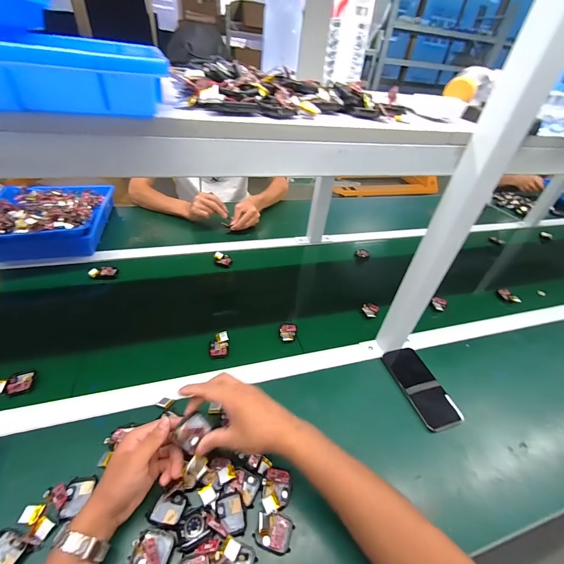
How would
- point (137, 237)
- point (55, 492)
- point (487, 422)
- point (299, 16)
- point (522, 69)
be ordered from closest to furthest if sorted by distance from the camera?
point (522, 69)
point (55, 492)
point (299, 16)
point (487, 422)
point (137, 237)

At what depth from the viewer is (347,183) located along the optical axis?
266.9 centimetres

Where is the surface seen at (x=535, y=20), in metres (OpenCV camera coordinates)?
(0.257, -0.265, 0.288)

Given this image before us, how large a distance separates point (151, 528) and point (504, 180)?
1858mm

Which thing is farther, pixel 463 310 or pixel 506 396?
pixel 463 310

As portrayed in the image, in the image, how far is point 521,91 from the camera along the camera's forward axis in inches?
12.19

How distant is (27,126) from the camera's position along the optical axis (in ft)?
0.893

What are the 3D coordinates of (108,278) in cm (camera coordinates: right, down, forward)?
(-42.1, -0.9, 68.9)

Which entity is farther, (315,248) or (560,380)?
(315,248)

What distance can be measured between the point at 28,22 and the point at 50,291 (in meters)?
0.506

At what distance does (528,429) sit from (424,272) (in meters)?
0.327

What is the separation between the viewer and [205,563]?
33.0cm

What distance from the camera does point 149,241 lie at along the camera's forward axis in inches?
33.61

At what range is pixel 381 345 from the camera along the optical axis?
589 mm

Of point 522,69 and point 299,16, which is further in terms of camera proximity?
point 299,16

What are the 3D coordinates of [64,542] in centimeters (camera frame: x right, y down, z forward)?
(-22.6, 27.1, 29.6)

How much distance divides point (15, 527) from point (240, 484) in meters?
0.265

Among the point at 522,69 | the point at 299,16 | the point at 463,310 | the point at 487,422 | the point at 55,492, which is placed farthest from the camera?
the point at 463,310

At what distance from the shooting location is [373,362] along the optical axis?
0.569 meters

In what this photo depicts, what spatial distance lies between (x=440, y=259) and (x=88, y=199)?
2.896ft

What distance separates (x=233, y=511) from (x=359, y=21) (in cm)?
75.0

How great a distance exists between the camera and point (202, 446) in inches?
14.12

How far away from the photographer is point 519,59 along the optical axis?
30.6 centimetres
